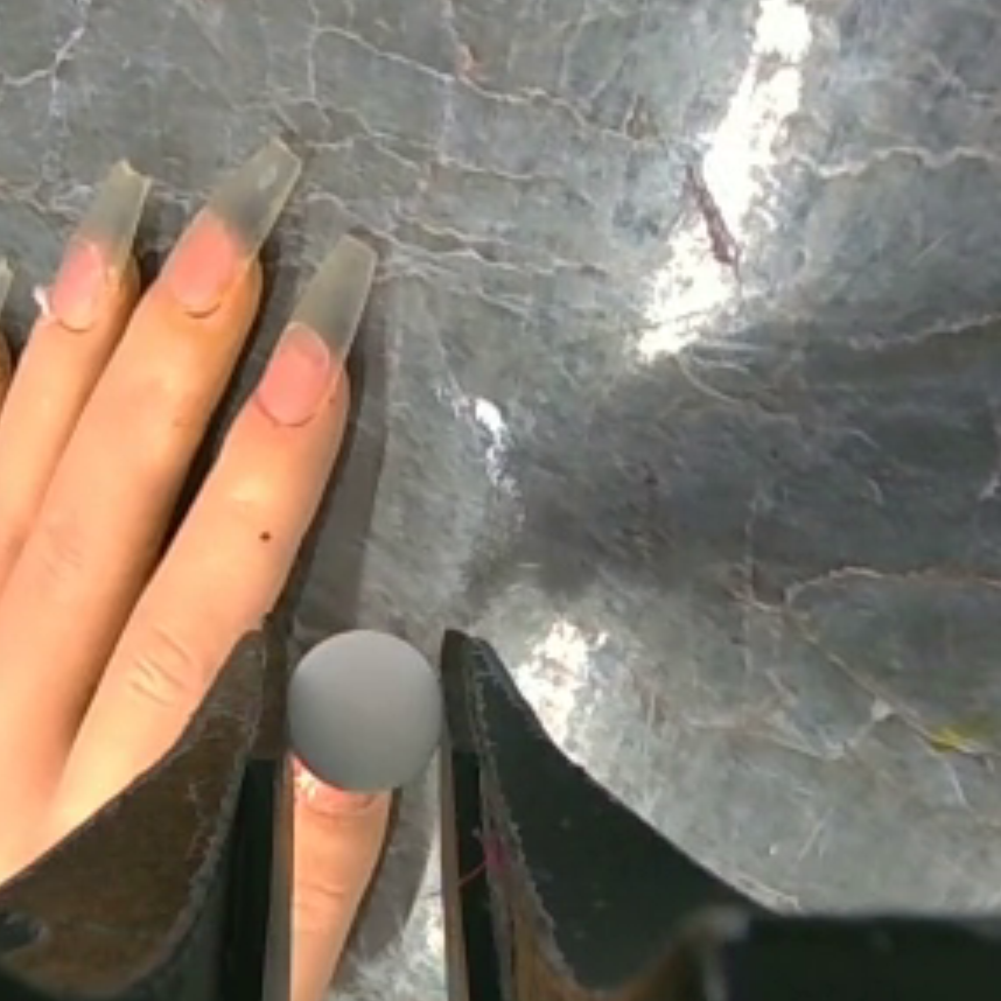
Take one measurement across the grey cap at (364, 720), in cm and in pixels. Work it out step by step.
True size ≈ 1.6 cm
Opposite edges: (364, 631), (364, 792)
Size in pixels = 792 − 631 = 161 px
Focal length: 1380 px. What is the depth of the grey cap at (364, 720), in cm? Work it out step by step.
Distance from the camera = focal length × true size ÷ size in pixels = 1380 × 1.6 ÷ 161 = 13.7 cm
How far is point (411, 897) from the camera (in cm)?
19.9
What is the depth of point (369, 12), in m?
0.14
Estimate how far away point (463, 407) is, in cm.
15.7
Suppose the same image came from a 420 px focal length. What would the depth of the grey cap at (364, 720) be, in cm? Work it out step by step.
Distance from the camera = focal length × true size ÷ size in pixels = 420 × 1.6 ÷ 161 = 4.2 cm
